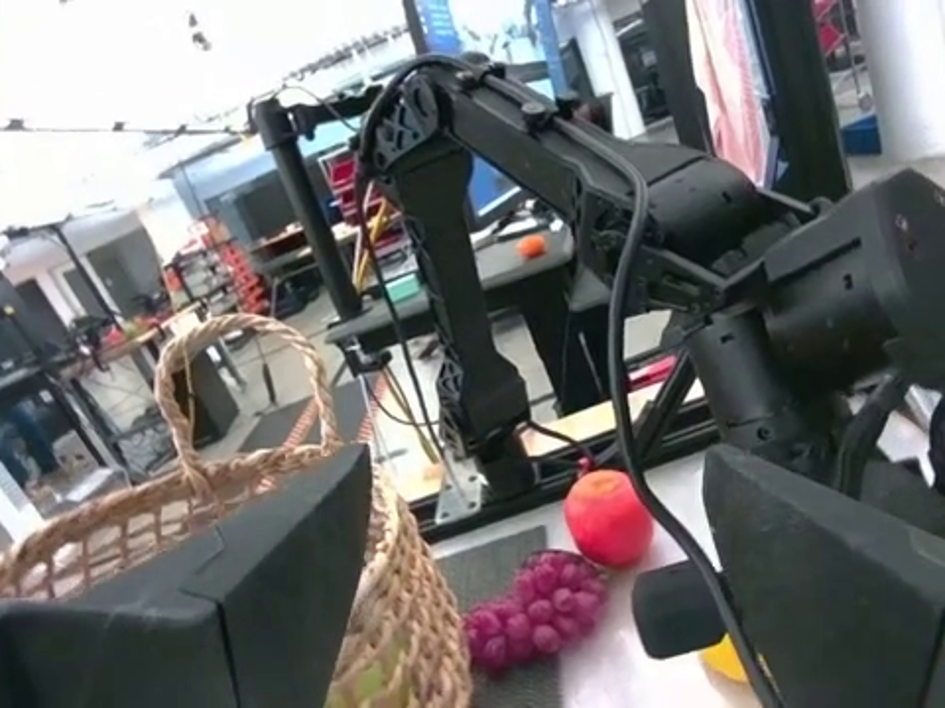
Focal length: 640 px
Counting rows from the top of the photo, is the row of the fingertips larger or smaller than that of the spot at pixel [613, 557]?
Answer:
Smaller
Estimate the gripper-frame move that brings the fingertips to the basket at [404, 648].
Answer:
Left 4.9cm, then down 18.6cm, then forward 15.0cm
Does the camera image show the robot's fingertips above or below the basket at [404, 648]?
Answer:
Above
